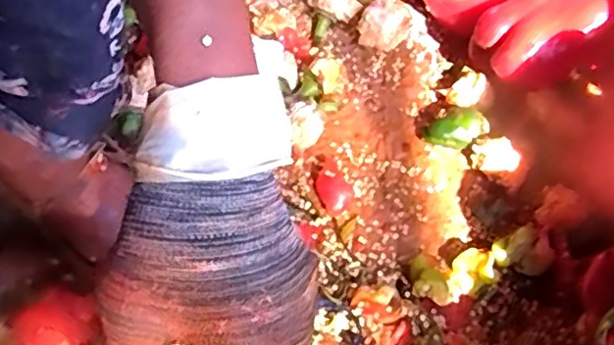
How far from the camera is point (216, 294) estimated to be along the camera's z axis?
242mm

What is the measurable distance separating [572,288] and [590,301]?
0.129 feet

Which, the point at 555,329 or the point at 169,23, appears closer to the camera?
the point at 169,23

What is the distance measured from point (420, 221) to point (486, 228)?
5.0 centimetres

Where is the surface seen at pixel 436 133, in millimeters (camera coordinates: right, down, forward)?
(107, -32, 504)

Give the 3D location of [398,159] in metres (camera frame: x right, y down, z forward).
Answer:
(0.076, -0.011, 0.513)

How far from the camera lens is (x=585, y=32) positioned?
1.541ft

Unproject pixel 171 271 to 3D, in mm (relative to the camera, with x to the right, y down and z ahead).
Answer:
(-51, 37, 241)

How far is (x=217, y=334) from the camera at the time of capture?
0.793 ft

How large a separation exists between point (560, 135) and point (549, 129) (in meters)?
0.011

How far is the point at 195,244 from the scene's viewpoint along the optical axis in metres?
0.243

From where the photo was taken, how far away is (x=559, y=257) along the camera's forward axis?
437 millimetres

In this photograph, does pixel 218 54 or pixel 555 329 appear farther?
pixel 555 329

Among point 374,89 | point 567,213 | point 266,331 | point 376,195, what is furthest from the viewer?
point 374,89

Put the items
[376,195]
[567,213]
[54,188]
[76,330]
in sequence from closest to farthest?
[76,330]
[54,188]
[567,213]
[376,195]

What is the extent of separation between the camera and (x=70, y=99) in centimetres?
24.5

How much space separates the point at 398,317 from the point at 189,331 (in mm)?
211

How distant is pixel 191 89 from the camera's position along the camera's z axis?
0.246 metres

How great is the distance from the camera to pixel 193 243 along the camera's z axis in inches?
9.56

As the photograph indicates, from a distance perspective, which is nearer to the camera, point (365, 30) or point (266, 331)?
point (266, 331)

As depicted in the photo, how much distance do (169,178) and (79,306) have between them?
0.090 metres

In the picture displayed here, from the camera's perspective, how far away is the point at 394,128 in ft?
1.737

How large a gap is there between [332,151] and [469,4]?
0.583 feet
